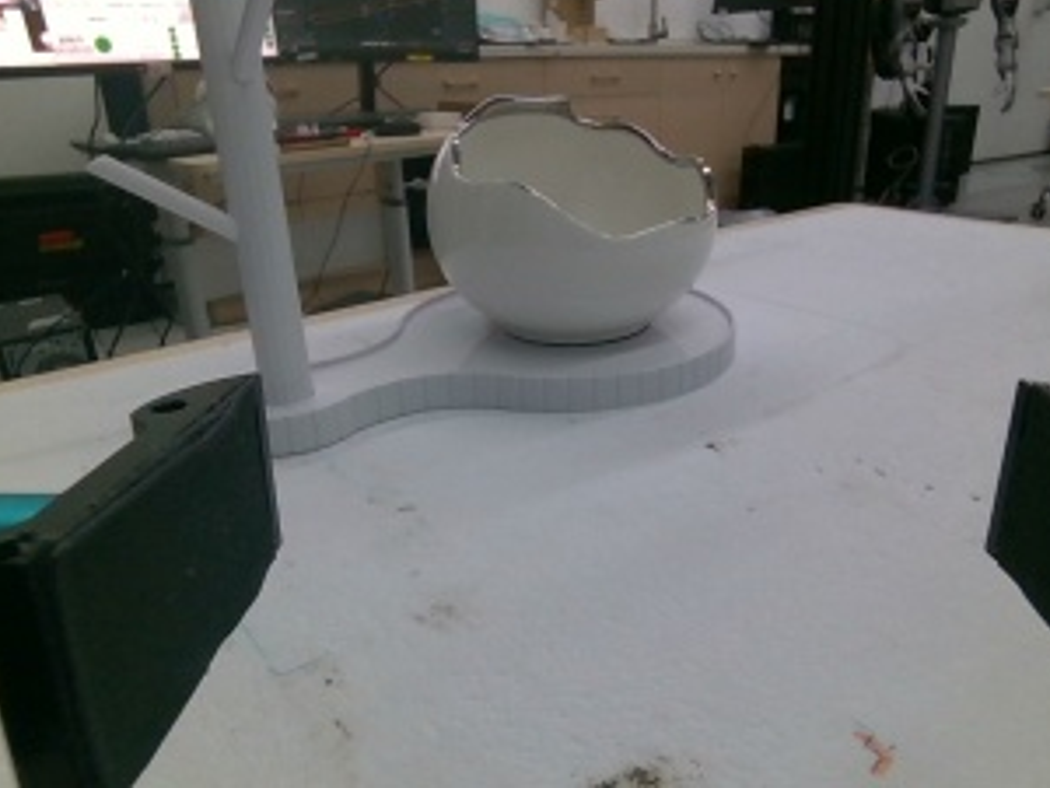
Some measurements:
the white eggshell-shaped bowl distance from lens: 31.0 cm
width (the white eggshell-shaped bowl): 12.4 cm
